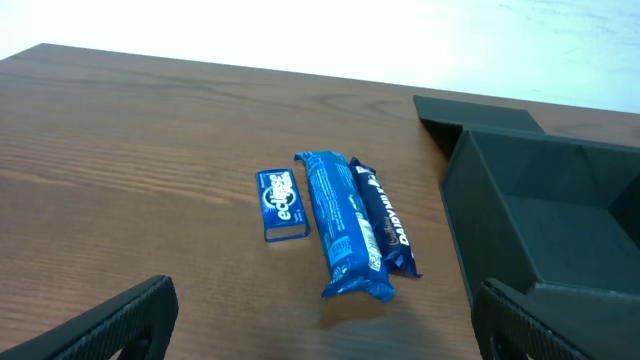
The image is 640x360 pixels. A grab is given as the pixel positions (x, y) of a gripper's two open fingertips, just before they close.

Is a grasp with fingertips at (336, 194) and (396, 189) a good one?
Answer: No

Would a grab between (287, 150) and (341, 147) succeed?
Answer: No

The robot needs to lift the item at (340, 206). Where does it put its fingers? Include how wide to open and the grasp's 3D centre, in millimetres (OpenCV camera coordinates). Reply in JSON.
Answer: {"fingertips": [[300, 217], [368, 212]], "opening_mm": 67, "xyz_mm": [12, 33, 313]}

